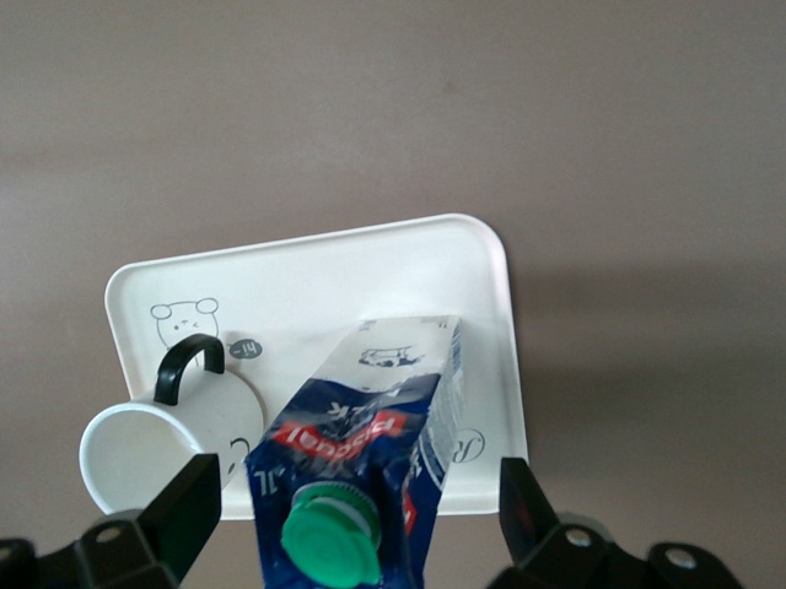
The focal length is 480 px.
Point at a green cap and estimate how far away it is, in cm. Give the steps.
Location: (332, 527)
Edge pixels: (283, 535), (380, 535)
Apparent span = 380 − 283 = 97 px
True span ≈ 3.2 cm
Depth = focal length × true span ÷ apparent span = 480 × 3.2 ÷ 97 = 15.8 cm
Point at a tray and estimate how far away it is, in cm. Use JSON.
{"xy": [279, 301], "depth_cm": 35.5}
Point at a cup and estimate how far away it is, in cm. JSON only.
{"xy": [140, 441], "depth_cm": 34.4}
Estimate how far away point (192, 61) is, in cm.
33.0
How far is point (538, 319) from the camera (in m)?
0.33
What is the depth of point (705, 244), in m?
0.30
